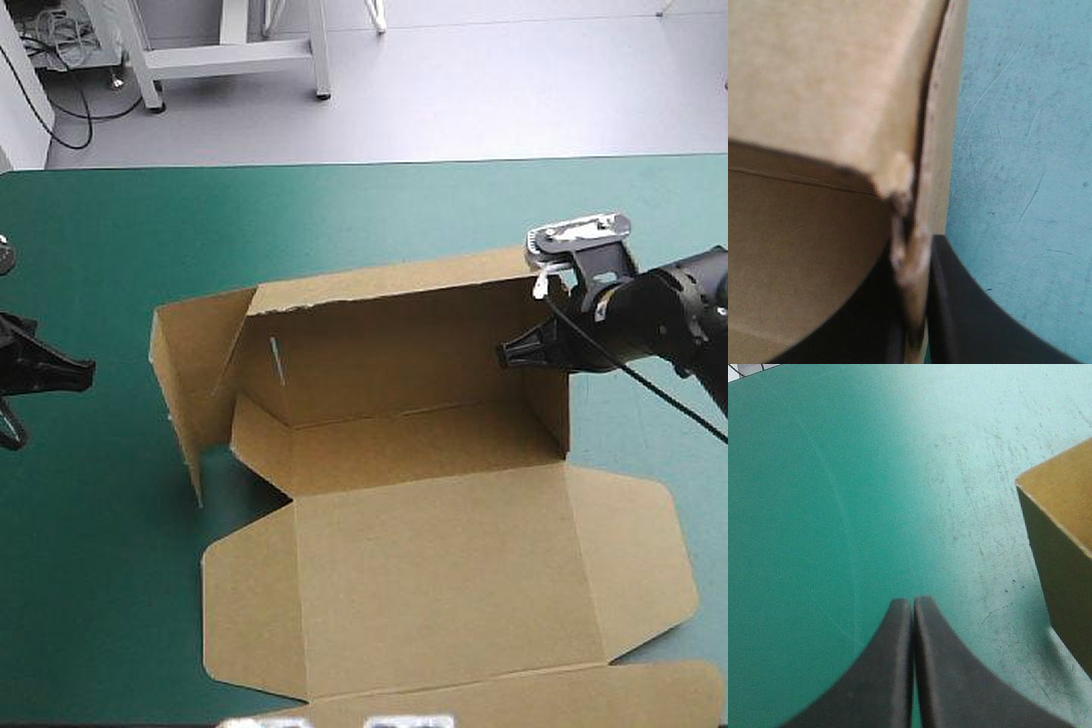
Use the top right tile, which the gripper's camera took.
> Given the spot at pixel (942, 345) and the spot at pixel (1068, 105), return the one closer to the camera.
the spot at pixel (942, 345)
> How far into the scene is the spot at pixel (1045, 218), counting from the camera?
around 0.285 m
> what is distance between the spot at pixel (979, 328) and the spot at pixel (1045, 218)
around 0.231 m
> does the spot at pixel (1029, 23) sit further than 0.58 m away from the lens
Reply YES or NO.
NO
